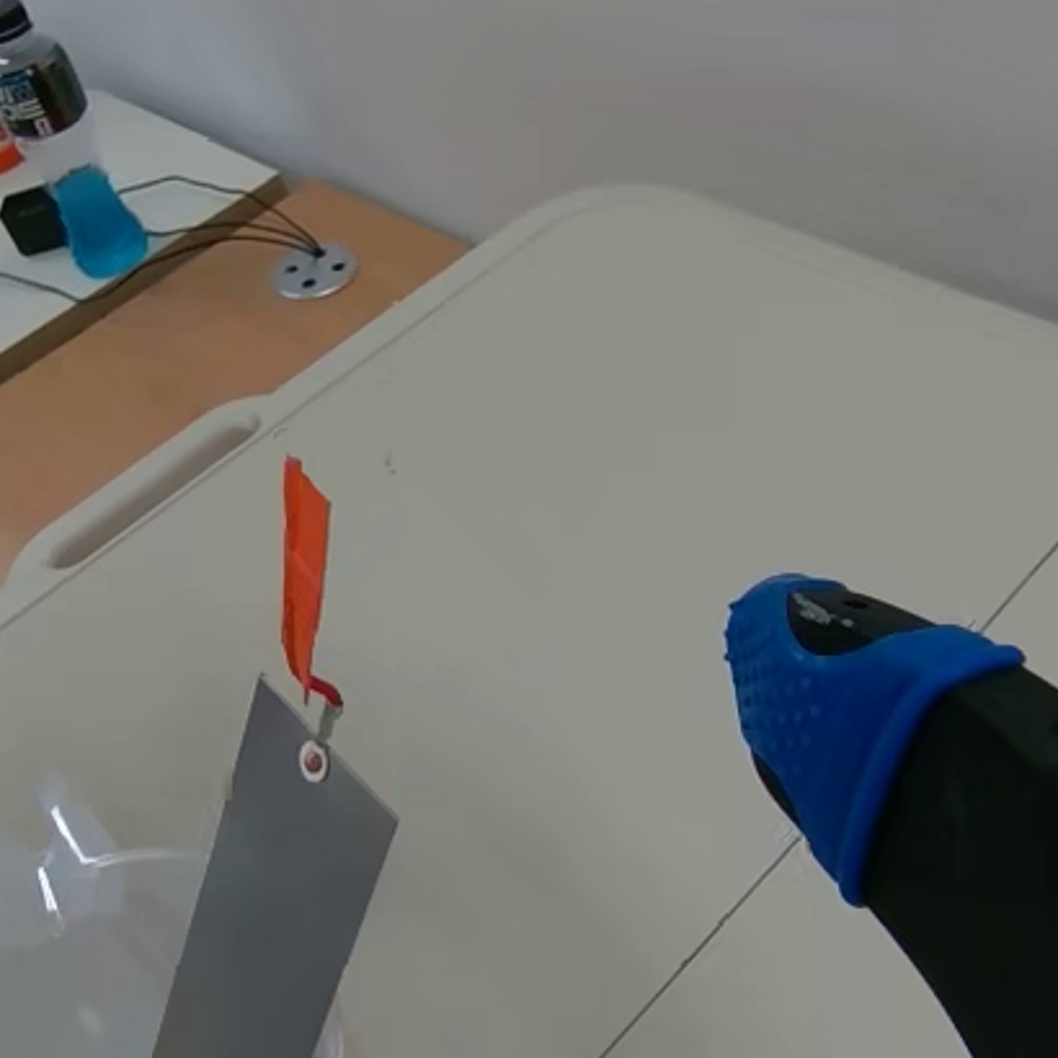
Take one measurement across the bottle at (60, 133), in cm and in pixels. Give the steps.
True size: about 6.0 cm
Endpoints: (24, 152), (89, 120)
Size in pixels = sqrt((89 - 24)^2 + (152 - 120)^2) = 72 px
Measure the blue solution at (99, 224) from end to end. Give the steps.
True size: about 9.2 cm
Endpoints: (73, 171), (123, 273)
Size in pixels = sqrt((123 - 73)^2 + (273 - 171)^2) = 114 px
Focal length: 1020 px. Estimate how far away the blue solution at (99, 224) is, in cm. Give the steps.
Distance = focal length * true size / size in pixels = 1020 * 9.2 / 114 = 82.3 cm
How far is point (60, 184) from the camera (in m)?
0.848
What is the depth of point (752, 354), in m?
0.389
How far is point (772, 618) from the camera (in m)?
0.104
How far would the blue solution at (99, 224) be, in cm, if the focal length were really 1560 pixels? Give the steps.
Distance = focal length * true size / size in pixels = 1560 * 9.2 / 114 = 125.9 cm
